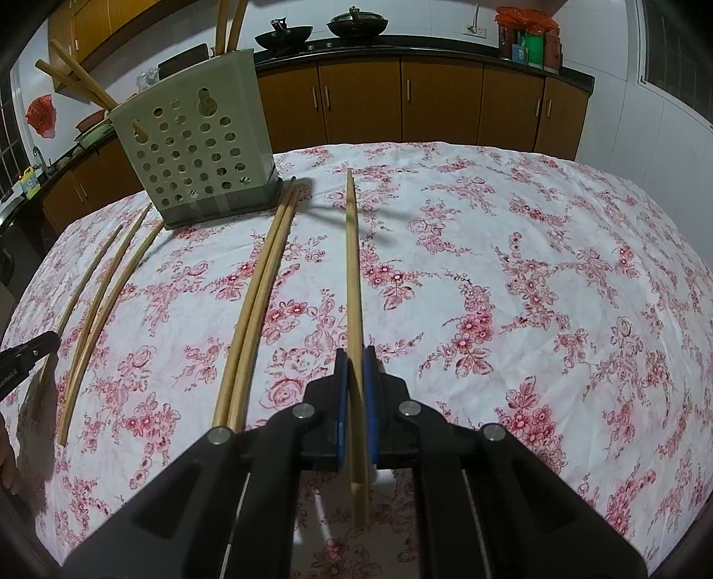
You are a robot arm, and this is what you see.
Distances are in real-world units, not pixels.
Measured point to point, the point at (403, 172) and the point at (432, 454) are two hundred fifty-six millimetres apart.
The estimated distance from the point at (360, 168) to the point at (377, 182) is thirty-five millimetres.
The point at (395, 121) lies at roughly one thousand one hundred forty-one millimetres from the camera.
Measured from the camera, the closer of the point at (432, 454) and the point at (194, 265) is the point at (432, 454).
